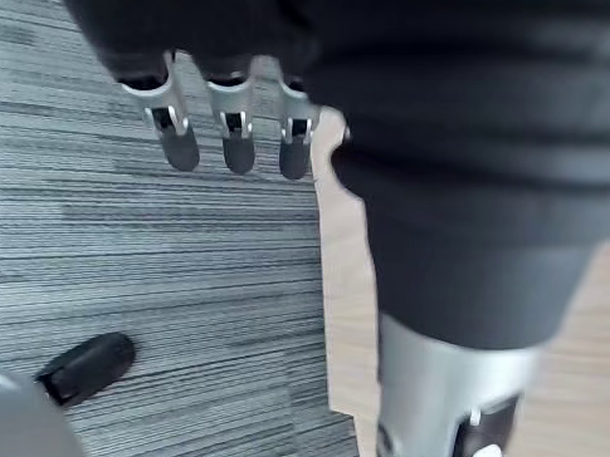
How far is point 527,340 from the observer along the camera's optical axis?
2.01 inches

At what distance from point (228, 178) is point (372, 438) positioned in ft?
1.668

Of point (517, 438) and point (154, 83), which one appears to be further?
point (517, 438)

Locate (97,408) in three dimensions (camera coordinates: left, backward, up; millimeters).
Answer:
(278, -492, -241)

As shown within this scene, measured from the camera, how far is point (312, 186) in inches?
29.55

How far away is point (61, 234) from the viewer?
0.526 m

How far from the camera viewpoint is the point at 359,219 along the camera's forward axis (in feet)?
2.190

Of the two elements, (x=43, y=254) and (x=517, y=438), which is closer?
(x=517, y=438)

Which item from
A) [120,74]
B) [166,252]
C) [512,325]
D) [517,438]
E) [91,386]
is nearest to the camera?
[512,325]

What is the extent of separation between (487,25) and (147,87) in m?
0.092

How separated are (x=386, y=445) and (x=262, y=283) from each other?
1.933 feet

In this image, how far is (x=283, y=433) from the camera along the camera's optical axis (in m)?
0.598

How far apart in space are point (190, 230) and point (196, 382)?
0.775ft

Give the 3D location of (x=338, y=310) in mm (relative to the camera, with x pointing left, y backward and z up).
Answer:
(-59, -670, -146)

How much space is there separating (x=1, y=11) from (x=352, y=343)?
754mm

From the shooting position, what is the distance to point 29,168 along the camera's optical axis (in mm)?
530

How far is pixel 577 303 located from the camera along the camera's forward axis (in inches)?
13.44

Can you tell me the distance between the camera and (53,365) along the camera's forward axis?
46.4 cm

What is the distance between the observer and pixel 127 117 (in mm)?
613

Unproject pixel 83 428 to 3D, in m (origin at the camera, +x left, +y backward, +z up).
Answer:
(0.290, -0.479, -0.262)

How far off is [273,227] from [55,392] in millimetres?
397

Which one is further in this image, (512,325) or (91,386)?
(91,386)

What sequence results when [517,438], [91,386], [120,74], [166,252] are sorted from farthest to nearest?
[166,252], [91,386], [517,438], [120,74]
